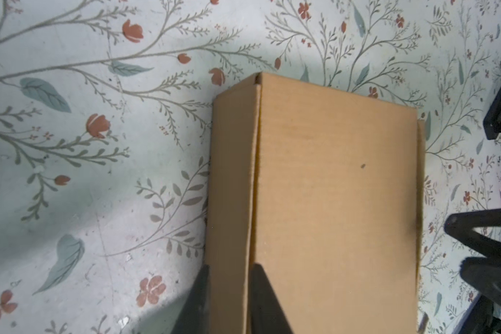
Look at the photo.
[request] Please tell me the depth of the brown corrugated cardboard box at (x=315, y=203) as seen from the camera.
[reply] about 0.130 metres
[request] Could you tell me the side and height adjustment to line the gripper up with the brown corrugated cardboard box?
[reply] right 0.046 metres / up 0.000 metres
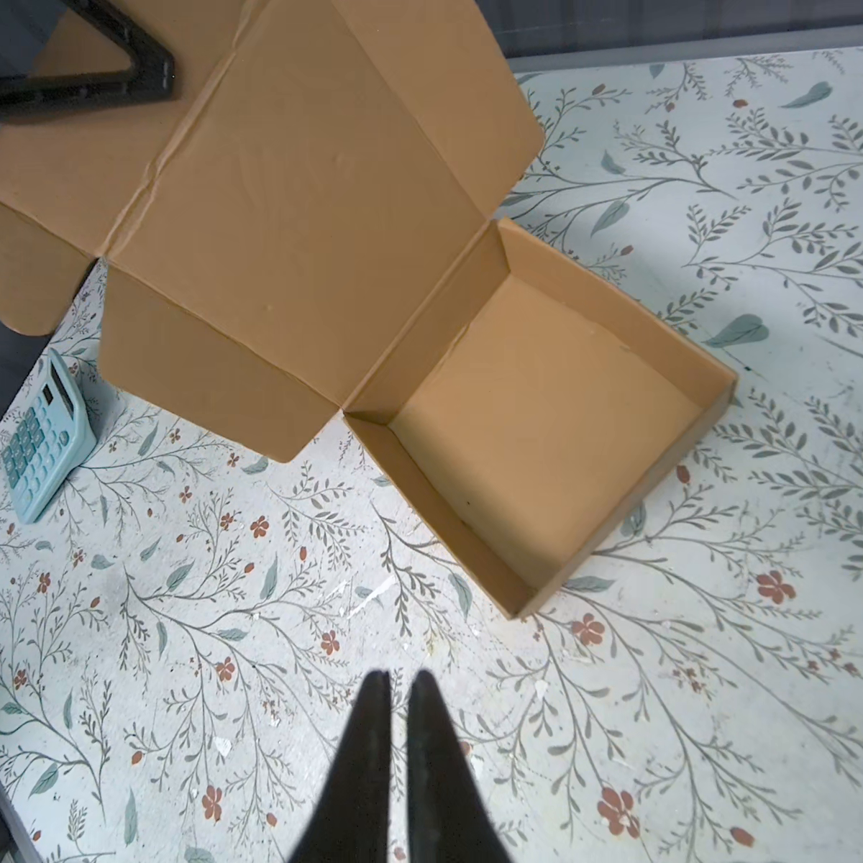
[request] Please tell me the depth of the brown corrugated cardboard box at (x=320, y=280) as seen from the camera.
[reply] about 0.254 metres
[request] Could you tell me the side and height adjustment to line the gripper up with the brown corrugated cardboard box?
[reply] left 0.045 metres / up 0.037 metres
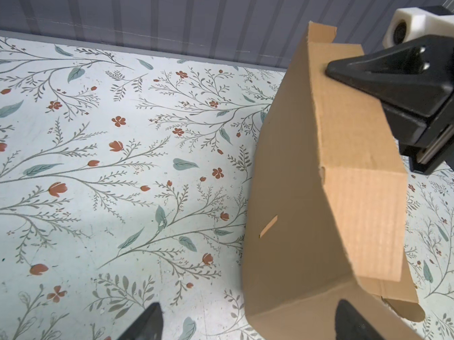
[request] Please tell me the depth of the cardboard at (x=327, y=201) as seen from the camera.
[reply] about 0.121 metres
[request] Could you tell me the side and height adjustment to line the gripper up with the cardboard?
[reply] right 0.043 metres / up 0.026 metres
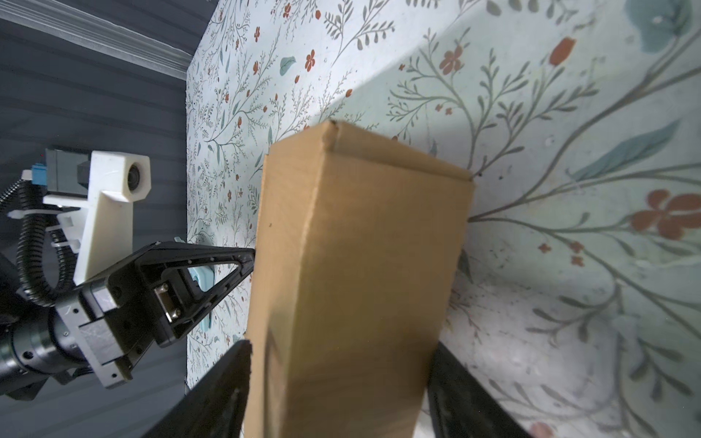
[request] Please tell me the depth of the box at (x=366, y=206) as seen from the camera.
[reply] about 0.068 metres
[request] Could you tell me the side and height adjustment to line the gripper up with the box?
[reply] right 0.007 metres / up 0.060 metres
